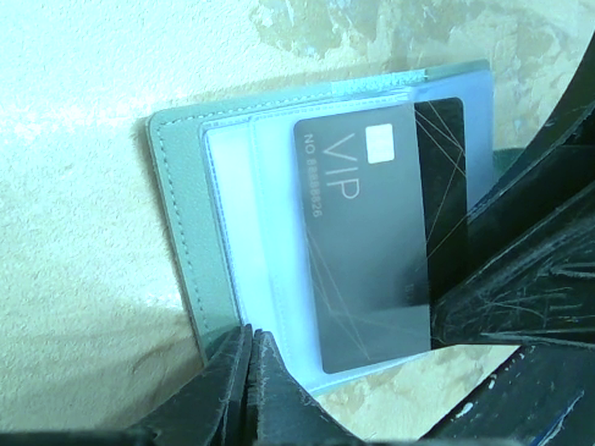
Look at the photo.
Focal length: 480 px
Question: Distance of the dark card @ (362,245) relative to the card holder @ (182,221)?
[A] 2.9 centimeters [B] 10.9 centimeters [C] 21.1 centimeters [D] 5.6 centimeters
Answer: [D] 5.6 centimeters

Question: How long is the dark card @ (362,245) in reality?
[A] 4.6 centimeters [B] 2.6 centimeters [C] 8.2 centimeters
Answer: [C] 8.2 centimeters

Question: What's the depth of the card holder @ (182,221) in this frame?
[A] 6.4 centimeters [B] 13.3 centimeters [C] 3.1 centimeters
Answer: [B] 13.3 centimeters

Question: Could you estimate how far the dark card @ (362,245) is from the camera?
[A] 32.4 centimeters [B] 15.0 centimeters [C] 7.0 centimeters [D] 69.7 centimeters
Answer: [B] 15.0 centimeters

